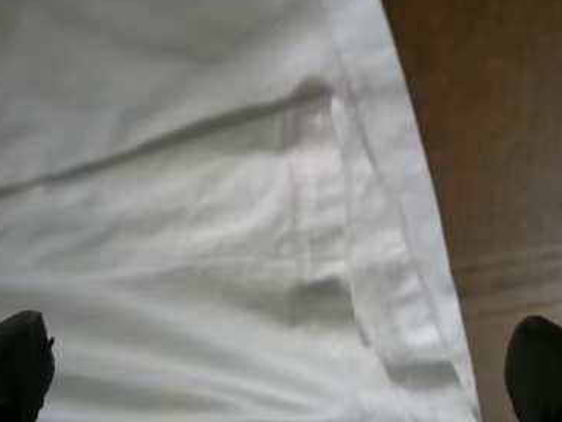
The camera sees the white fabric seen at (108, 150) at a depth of 8 in.
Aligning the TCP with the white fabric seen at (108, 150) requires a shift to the left.
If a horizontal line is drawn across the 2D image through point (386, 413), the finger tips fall above it.
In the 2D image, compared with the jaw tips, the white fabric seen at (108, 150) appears higher.
